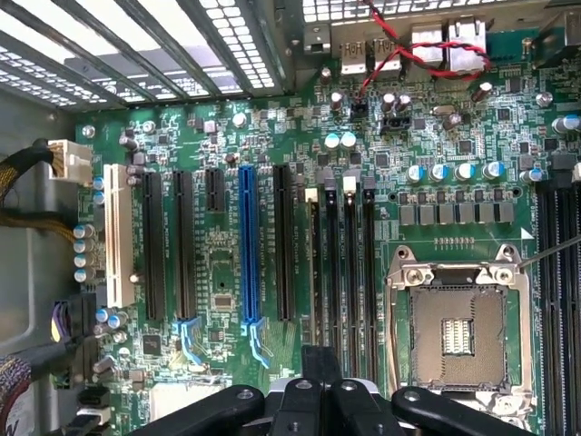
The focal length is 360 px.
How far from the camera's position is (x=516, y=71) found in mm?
196

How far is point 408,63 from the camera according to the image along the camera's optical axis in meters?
0.184

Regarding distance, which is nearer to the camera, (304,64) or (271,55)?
(271,55)

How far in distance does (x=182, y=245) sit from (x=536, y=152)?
208 millimetres

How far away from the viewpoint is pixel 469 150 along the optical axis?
0.650 ft

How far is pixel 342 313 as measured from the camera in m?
0.206

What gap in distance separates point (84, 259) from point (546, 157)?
0.276m

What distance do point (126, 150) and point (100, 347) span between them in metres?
0.128

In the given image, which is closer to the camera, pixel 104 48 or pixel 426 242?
pixel 104 48

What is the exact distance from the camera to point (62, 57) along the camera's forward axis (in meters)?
0.160

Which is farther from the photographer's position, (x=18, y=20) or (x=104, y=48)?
(x=104, y=48)

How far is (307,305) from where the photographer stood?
0.211 meters

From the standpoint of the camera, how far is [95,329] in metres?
0.216

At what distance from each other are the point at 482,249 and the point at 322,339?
103 mm

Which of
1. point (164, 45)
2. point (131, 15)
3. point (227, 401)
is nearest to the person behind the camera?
point (227, 401)

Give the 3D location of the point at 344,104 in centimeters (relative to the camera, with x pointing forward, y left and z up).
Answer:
(20.8, -3.2, 6.9)

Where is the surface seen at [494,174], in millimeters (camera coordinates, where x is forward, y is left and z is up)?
(189, -109, 25)

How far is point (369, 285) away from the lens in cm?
20.4

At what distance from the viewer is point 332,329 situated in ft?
0.679

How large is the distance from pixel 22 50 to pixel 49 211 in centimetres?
9.6

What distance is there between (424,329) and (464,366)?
0.097 ft

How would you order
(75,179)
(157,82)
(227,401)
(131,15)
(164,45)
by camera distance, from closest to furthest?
(227,401) < (131,15) < (164,45) < (157,82) < (75,179)

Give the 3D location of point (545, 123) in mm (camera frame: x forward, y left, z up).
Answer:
(194, -140, 54)
